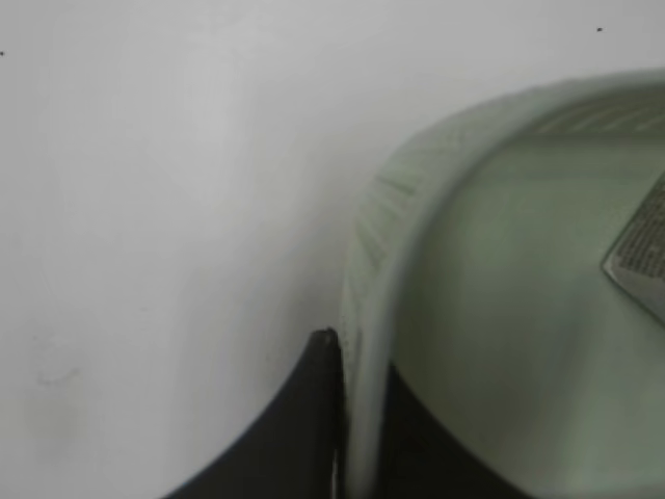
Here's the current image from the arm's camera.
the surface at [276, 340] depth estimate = 22.4 centimeters
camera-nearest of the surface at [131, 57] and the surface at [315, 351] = the surface at [315, 351]
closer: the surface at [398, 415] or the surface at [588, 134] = the surface at [398, 415]
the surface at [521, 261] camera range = 18.8 centimeters
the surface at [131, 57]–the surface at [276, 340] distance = 13.0 centimeters
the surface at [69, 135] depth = 20.4 centimeters
